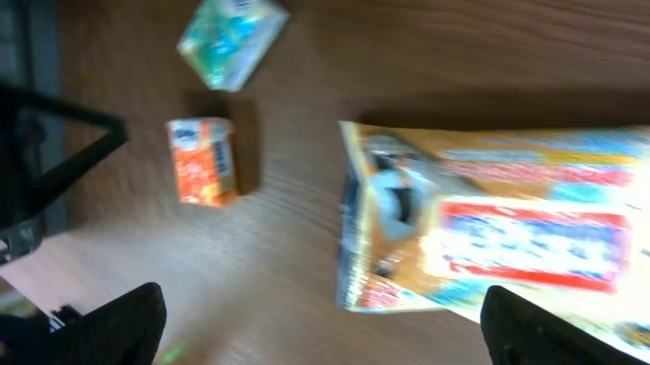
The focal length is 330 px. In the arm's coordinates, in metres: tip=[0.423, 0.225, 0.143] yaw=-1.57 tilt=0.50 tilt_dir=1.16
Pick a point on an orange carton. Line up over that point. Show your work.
Orange carton: at (201, 135)
Spot straight below the gripper: (412, 196)
Gap right in the picture ~ -0.168 m
Gap up in the picture ~ 0.030 m
Picture right, in the arm's axes = (cos(yaw), sin(yaw)) = (cos(-1.57), sin(-1.57)) = (0.001, -1.000)
Picture up, in the arm's axes = (-sin(yaw), cos(yaw)) = (1.000, 0.001)
Move = gap right * picture right + gap up * picture up = -0.168 * (0.001, -1.000) + 0.030 * (1.000, 0.001) = (0.030, 0.168) m
Target = tip + move = (0.423, 0.225) + (0.030, 0.168) = (0.453, 0.393) m
Distance to move = sqrt(0.030**2 + 0.168**2) = 0.171 m
Lined up already (within 0.02 m)? 0.171 >= 0.02, so no
